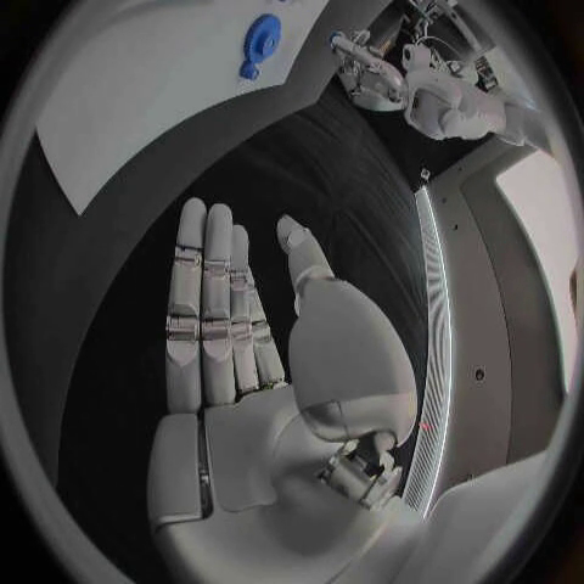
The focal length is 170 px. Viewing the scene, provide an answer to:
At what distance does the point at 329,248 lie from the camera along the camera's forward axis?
0.769 m
